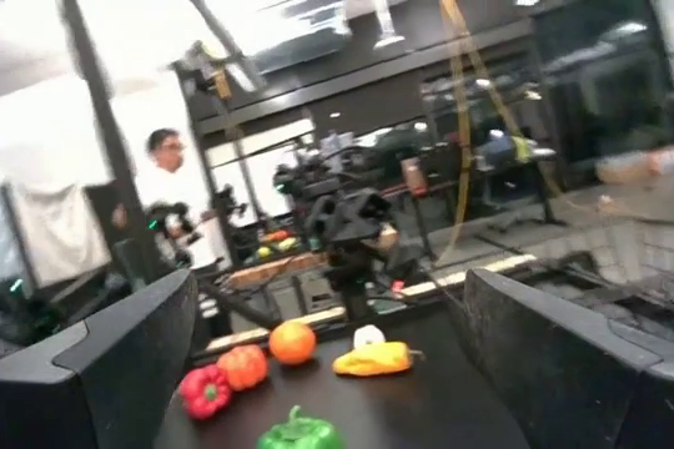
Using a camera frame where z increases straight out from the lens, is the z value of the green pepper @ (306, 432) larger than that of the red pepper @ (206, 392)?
no
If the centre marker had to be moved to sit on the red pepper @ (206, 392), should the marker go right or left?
left
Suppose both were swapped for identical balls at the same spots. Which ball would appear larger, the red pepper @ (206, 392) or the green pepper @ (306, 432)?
the green pepper
